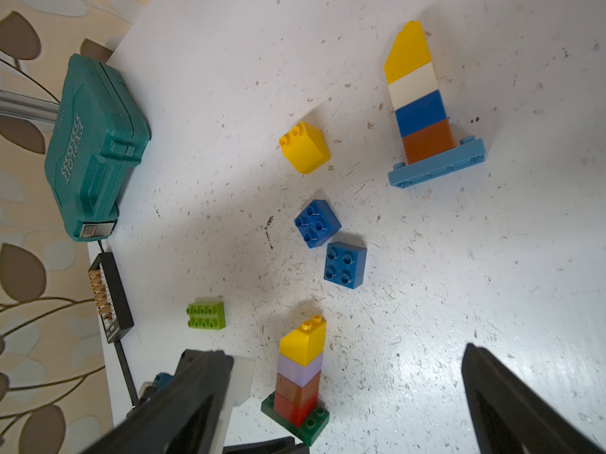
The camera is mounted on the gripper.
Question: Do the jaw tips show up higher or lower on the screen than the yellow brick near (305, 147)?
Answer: lower

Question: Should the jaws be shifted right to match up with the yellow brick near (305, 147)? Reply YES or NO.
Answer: NO

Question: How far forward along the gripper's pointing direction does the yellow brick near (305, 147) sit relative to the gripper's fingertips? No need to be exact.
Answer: 0.18 meters

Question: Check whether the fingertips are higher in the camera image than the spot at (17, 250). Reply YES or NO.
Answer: NO

